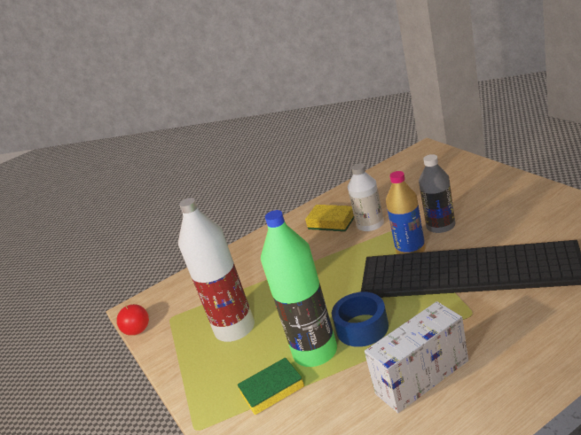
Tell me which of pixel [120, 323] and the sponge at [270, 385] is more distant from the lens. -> Pixel [120, 323].
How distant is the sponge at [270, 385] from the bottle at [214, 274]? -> 0.24 metres.
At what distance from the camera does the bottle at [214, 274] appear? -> 1.24 metres.
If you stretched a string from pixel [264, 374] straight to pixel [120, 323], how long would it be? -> 0.38 metres.
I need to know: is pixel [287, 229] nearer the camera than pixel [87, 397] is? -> Yes.
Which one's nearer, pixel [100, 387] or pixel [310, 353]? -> Pixel [310, 353].
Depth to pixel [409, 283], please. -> 1.31 metres.
